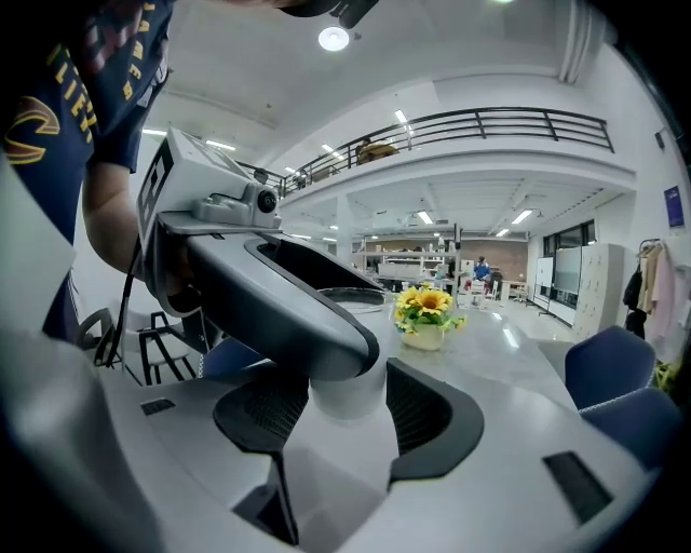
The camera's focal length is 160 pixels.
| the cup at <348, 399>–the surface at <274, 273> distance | 7.1 centimetres |
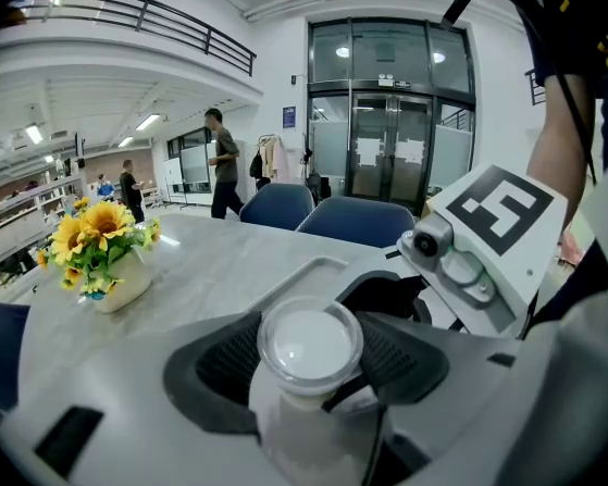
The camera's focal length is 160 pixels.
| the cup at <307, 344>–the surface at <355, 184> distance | 367.0 centimetres |
